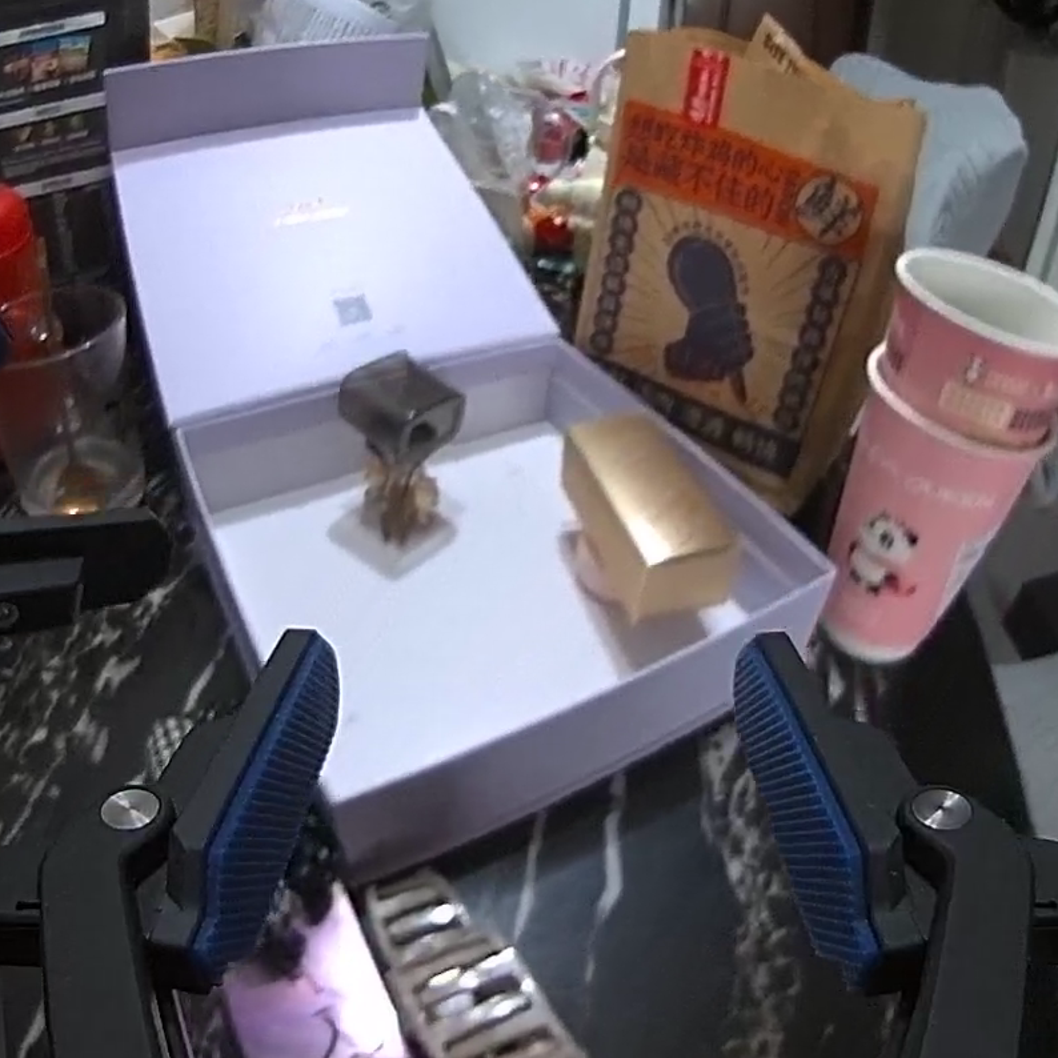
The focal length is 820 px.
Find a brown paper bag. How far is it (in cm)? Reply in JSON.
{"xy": [725, 263], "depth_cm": 40.5}
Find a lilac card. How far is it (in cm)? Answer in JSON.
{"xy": [321, 1032], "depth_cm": 19.3}
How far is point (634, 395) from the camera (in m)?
0.464
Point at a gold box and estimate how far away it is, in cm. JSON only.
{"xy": [650, 533], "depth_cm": 33.0}
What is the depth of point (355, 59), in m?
0.507
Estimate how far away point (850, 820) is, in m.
0.078
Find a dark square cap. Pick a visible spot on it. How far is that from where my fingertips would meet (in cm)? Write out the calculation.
Where the fingertips would meet: pixel (544, 653), depth: about 12.9 cm
Dark square cap: pixel (401, 415), depth: about 36.9 cm
Ahead = object depth - fingertip depth = 36.9 - 12.9 = 24.0 cm
Right of the fingertips: about -6.3 cm
Down from the fingertips: about -4.2 cm
Straight-line distance = sqrt(ahead^2 + right^2 + down^2) = sqrt(24.0^2 + (-6.3)^2 + (-4.2)^2) = 25.2 cm
